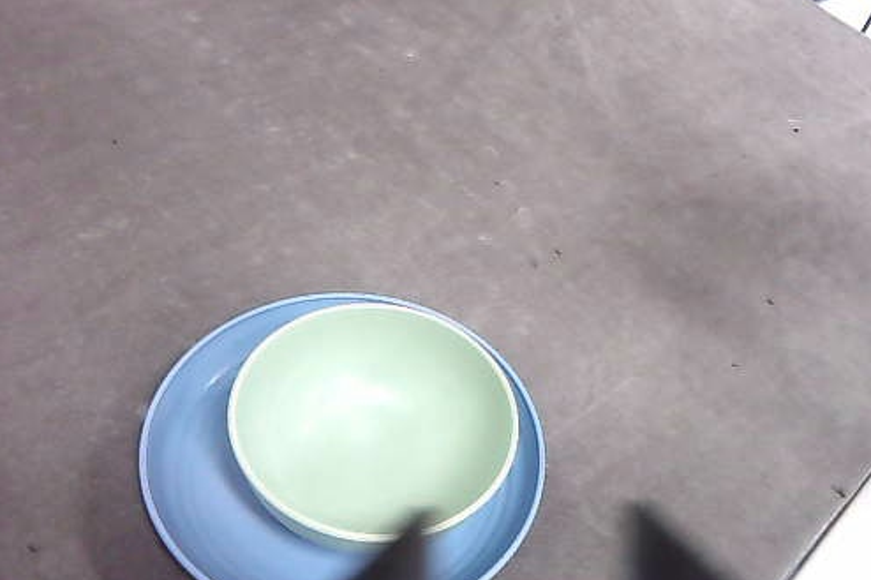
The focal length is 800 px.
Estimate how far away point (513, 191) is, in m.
0.62
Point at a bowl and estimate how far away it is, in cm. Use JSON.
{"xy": [372, 418], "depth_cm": 44.4}
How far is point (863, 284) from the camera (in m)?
0.64
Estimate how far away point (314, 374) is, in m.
0.43
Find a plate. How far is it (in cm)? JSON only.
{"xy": [215, 527], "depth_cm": 38.5}
